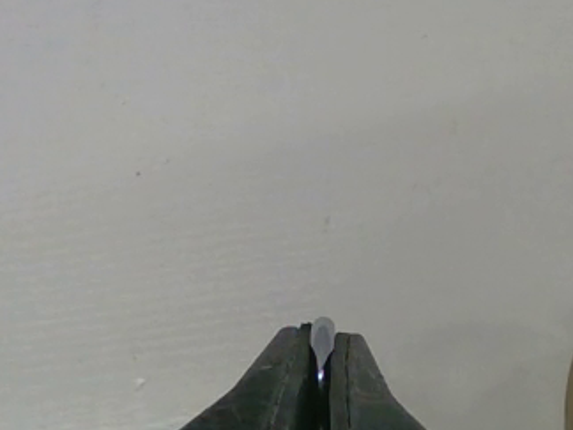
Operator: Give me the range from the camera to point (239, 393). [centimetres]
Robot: 10.7 centimetres
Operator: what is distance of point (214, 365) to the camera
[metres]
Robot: 0.207 metres
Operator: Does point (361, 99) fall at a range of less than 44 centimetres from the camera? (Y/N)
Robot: Y
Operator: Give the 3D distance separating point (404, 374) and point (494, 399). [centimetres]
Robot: 2.5 centimetres
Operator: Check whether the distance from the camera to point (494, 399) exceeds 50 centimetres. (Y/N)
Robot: N
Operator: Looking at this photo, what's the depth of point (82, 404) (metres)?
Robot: 0.204 metres
